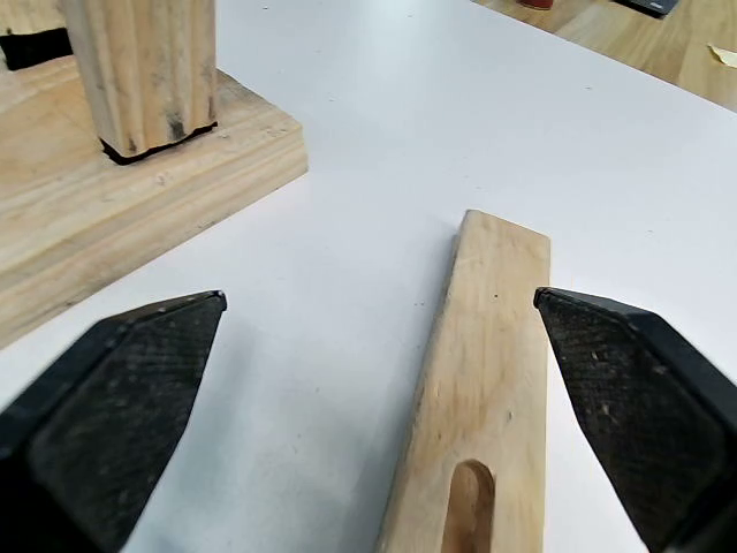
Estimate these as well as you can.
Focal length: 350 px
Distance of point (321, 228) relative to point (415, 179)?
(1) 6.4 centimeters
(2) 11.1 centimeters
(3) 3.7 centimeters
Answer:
(1) 6.4 centimeters
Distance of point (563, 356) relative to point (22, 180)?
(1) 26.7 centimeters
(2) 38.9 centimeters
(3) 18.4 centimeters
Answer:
(3) 18.4 centimeters
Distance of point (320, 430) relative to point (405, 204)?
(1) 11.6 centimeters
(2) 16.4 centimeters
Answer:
(1) 11.6 centimeters
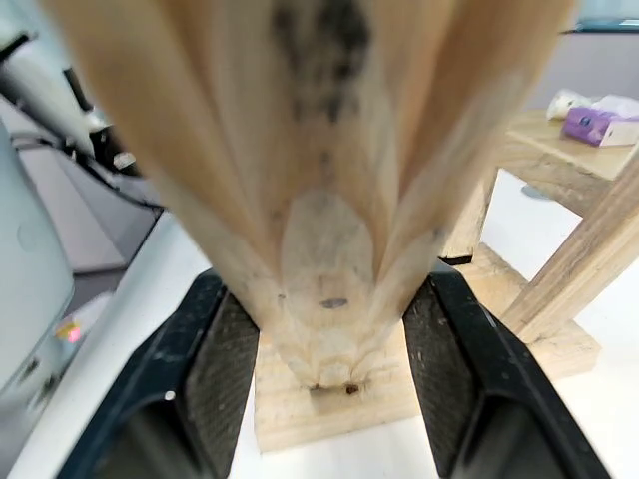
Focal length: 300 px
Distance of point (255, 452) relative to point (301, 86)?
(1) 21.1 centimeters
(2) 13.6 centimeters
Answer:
(1) 21.1 centimeters
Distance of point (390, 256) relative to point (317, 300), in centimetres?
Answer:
2.0 centimeters
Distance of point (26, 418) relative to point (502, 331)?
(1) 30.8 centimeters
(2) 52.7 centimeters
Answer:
(1) 30.8 centimeters
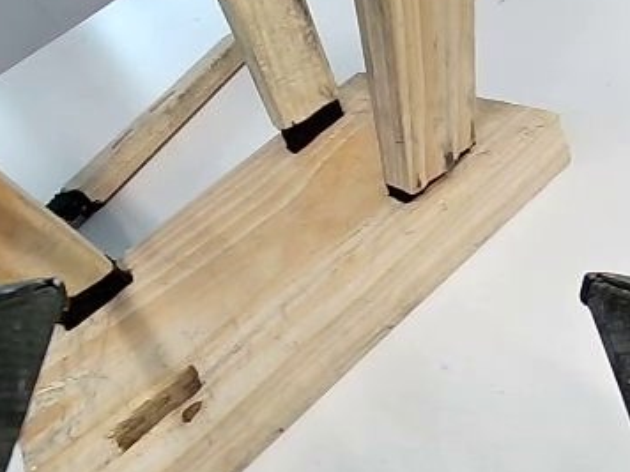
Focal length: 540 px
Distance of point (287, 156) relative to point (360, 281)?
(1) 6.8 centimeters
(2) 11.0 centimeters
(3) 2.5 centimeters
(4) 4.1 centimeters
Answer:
(2) 11.0 centimeters
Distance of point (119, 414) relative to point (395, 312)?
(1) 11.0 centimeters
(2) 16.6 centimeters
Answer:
(1) 11.0 centimeters
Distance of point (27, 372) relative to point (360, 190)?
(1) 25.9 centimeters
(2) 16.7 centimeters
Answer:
(2) 16.7 centimeters
